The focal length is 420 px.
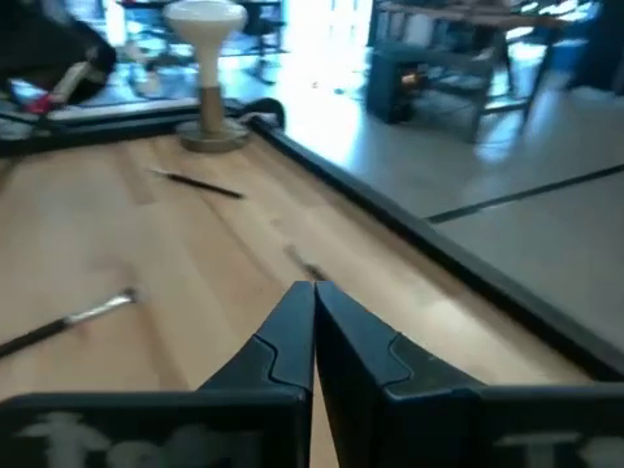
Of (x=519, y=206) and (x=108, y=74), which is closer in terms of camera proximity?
(x=108, y=74)

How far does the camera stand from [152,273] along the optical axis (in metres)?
0.333

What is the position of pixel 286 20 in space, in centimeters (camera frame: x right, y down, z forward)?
(-31.1, -256.8, 502.3)

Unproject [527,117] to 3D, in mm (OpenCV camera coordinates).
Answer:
(1710, -931, 3487)

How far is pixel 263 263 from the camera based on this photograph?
355mm

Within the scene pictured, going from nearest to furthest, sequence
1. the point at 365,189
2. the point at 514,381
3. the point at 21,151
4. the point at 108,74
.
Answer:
the point at 514,381 → the point at 108,74 → the point at 365,189 → the point at 21,151

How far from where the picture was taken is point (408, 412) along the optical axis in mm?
52

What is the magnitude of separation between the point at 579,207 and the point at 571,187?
0.855 ft

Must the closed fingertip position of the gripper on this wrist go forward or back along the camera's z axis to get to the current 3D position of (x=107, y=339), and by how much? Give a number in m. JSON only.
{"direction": "forward", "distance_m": 0.161}

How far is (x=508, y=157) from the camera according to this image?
299.1 centimetres

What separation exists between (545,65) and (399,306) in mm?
3630

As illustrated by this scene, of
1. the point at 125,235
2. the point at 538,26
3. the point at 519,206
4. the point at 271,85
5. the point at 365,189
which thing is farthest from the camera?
the point at 271,85

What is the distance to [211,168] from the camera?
514mm

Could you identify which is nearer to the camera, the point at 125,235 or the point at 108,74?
the point at 108,74

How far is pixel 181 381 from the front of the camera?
24.8 centimetres

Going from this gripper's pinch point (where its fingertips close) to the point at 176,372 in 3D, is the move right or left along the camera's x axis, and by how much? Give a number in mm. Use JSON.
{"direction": "left", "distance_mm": 86}

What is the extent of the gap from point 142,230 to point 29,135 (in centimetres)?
27.4

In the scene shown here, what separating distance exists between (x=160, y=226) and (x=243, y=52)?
4.913 m

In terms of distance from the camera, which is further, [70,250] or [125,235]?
[125,235]

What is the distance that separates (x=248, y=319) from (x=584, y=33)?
5.303 m

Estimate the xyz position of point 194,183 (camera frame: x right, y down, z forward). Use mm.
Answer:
(-134, -57, 472)

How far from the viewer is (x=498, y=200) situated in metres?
2.417

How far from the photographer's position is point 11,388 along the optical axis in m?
0.233

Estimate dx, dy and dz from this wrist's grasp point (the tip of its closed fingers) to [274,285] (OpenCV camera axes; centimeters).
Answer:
(-3.2, 2.3, 22.3)

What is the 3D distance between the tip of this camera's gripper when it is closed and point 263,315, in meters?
0.201

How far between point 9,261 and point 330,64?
503.4 cm

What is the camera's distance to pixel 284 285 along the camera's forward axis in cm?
33.4
